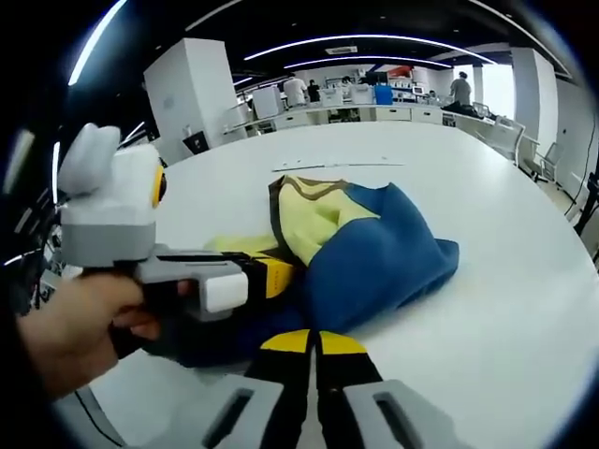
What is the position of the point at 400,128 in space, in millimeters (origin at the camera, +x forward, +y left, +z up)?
(637, -357, 441)

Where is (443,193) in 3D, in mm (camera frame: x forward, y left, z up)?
(266, -219, 76)

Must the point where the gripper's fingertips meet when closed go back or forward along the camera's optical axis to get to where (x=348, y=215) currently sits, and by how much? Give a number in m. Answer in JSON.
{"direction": "forward", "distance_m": 0.050}

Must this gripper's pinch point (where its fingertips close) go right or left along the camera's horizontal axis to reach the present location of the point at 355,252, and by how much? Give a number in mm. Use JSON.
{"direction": "right", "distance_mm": 21}

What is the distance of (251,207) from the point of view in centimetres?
32.6

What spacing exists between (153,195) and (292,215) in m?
0.134

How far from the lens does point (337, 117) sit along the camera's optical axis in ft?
13.498

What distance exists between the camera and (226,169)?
0.556 metres

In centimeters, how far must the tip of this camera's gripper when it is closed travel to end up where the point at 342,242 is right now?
5.7

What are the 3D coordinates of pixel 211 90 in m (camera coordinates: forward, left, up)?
(1.957, 1.405, 2.138)

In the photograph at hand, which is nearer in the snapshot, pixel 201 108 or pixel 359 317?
pixel 359 317

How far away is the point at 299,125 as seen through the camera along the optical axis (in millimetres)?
2025

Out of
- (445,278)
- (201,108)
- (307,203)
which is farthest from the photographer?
(201,108)

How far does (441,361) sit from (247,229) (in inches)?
10.98

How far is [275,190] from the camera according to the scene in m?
0.303

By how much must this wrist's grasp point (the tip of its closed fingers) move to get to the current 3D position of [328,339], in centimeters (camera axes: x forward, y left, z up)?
(-2.9, 0.1, 0.0)

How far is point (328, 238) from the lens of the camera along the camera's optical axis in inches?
6.14

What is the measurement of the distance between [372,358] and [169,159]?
3493 millimetres

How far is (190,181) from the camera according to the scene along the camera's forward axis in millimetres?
565

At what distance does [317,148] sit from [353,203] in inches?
14.23

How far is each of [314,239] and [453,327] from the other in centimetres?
14.3

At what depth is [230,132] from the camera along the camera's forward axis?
2.415 meters

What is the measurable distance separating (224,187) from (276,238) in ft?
0.923

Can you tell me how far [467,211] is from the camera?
222mm

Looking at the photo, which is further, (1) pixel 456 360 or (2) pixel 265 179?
(2) pixel 265 179

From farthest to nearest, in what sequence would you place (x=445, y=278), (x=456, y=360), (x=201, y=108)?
1. (x=201, y=108)
2. (x=445, y=278)
3. (x=456, y=360)

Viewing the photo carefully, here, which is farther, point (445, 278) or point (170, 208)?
point (170, 208)
